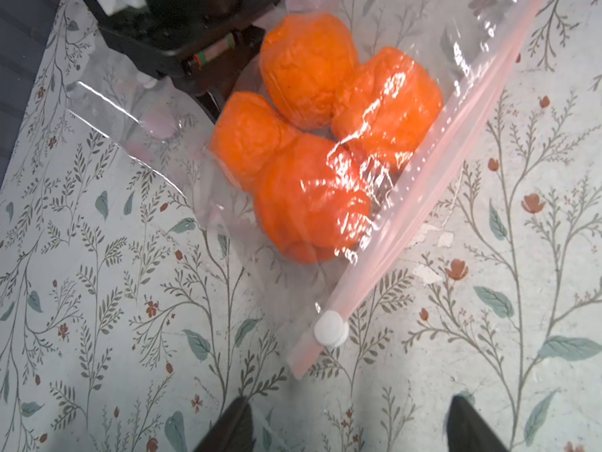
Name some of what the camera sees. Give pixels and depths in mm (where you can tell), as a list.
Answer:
- zip-top bag (434,46): 237 mm
- white slider (330,329)
- flowery table (599,243): 164 mm

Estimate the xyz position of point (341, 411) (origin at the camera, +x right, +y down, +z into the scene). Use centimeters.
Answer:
(2.7, 10.8, 21.4)

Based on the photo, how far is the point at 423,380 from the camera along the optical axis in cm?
19.4

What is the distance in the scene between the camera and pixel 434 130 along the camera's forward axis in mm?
183

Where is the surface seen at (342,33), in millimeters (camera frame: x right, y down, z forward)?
(27, -111, 208)

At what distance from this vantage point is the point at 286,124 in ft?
0.72

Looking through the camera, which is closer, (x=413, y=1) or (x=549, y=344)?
(x=549, y=344)

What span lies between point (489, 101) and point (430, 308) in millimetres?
126

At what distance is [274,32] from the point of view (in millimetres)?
213

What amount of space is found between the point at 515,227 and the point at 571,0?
0.479ft

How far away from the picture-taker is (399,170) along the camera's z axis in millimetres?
188

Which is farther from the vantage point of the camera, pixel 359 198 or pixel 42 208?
pixel 42 208

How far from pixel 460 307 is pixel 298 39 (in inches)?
6.92

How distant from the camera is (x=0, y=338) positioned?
40.7cm

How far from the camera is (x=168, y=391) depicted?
0.28m

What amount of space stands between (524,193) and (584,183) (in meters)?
0.03

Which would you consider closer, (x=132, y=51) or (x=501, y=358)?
(x=501, y=358)

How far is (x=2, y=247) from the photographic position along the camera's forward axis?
449mm
